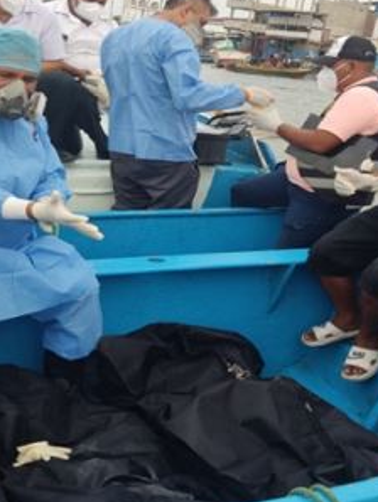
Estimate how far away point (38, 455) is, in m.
2.027
